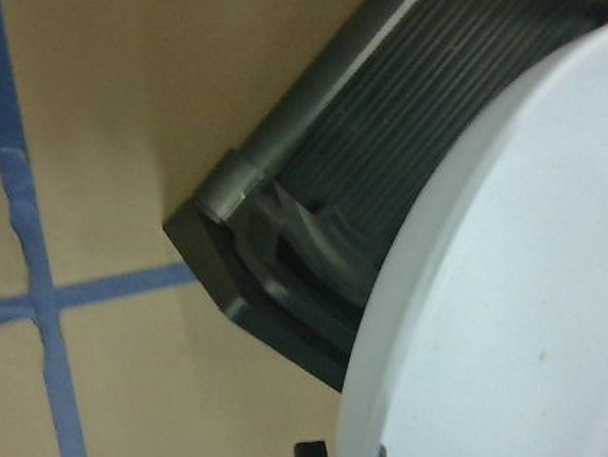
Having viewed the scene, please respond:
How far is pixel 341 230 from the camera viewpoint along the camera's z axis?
0.873 feet

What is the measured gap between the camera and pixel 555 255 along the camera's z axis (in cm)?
19.8

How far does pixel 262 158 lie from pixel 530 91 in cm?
11.8

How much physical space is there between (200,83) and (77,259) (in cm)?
7.8

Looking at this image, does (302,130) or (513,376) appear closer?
(513,376)

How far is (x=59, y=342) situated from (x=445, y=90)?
0.177 m

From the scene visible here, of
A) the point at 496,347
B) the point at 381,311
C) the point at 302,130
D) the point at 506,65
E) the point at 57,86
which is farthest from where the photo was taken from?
the point at 506,65

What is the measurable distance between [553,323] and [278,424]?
148mm

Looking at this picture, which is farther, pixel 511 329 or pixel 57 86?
pixel 57 86

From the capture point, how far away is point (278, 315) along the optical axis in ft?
0.651

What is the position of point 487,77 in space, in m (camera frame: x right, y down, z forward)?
(0.073, -0.060, 0.271)

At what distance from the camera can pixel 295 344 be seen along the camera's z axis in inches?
7.92

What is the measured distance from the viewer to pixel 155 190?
0.245 meters

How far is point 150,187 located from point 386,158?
0.091 metres

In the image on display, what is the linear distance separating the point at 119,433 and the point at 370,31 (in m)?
0.188

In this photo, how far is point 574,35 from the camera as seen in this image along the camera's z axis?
0.926ft

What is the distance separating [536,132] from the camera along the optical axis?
17.6cm

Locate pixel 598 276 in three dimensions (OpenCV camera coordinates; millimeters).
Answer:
(93, 15, 215)

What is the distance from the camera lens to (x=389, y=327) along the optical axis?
0.124 metres

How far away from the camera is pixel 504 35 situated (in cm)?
26.7

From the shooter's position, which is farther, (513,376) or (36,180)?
(36,180)

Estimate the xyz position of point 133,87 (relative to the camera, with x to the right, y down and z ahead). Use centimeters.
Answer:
(-5.9, -4.8, 23.0)

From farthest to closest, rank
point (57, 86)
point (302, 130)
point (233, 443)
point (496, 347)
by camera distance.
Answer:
point (233, 443), point (302, 130), point (57, 86), point (496, 347)
